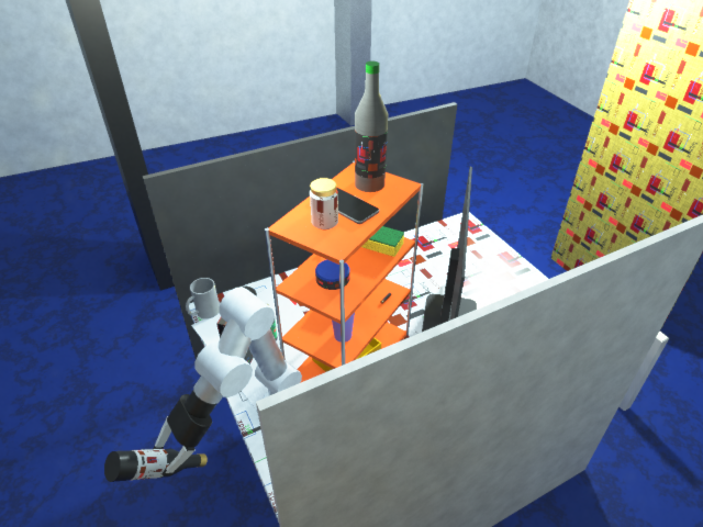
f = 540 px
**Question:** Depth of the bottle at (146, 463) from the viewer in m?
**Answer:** 1.16 m.

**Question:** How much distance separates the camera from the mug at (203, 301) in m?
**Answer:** 1.72 m.

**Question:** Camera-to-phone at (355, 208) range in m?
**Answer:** 1.26 m.

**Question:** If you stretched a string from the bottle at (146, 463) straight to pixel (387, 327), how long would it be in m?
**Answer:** 0.81 m.

